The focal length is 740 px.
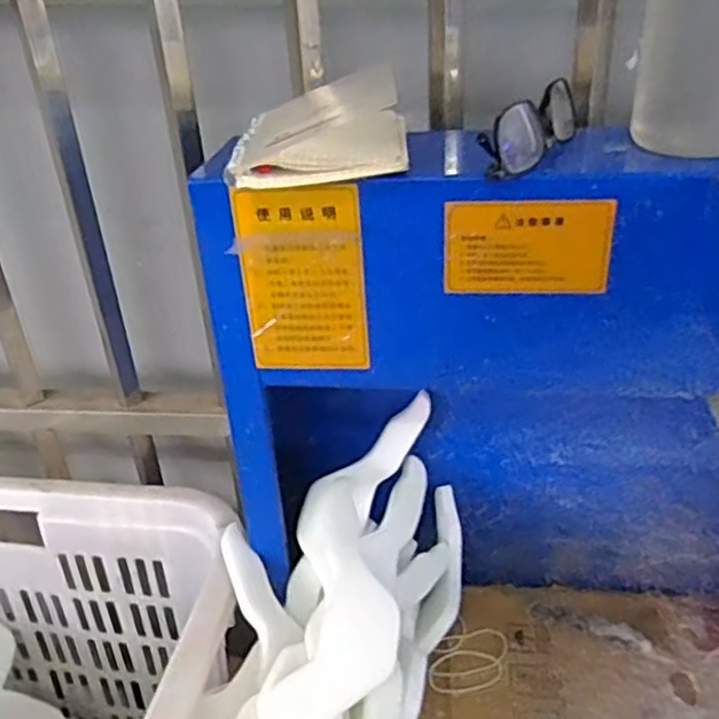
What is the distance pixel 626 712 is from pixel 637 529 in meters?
0.158

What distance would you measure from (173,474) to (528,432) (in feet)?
1.500

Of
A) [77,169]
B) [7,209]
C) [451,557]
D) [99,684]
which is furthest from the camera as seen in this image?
[99,684]

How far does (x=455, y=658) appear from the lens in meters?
0.669

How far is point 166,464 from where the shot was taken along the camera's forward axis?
907mm

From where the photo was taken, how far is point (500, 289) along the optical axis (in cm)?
47.2

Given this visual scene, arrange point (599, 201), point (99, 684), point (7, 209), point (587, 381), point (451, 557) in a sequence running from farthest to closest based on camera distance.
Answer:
point (99, 684) → point (7, 209) → point (451, 557) → point (587, 381) → point (599, 201)

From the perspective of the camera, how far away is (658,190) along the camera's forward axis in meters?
0.430

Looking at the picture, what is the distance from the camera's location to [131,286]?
757mm

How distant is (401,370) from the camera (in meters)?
0.516

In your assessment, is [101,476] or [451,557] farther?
[101,476]

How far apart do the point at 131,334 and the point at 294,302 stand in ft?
1.117

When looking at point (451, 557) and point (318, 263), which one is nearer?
point (318, 263)

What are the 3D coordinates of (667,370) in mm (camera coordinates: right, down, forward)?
(200, 7, 481)

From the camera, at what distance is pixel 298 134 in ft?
1.483

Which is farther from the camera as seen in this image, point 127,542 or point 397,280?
point 127,542

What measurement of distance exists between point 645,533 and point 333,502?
0.304m

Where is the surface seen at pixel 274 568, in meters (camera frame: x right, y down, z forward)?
(-0.070, 0.172, 0.612)

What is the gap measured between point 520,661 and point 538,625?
4.3cm

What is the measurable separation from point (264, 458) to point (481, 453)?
209 millimetres

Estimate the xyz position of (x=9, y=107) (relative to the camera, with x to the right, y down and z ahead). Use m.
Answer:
(-0.328, -0.236, 0.699)

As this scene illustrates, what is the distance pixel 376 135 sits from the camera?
18.64 inches

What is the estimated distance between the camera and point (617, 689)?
0.638 meters
